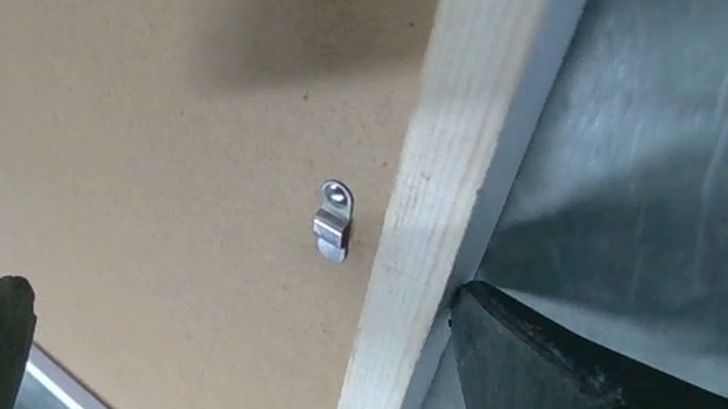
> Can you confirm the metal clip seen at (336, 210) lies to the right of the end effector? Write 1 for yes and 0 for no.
1
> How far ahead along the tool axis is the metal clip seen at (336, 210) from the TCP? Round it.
2 cm
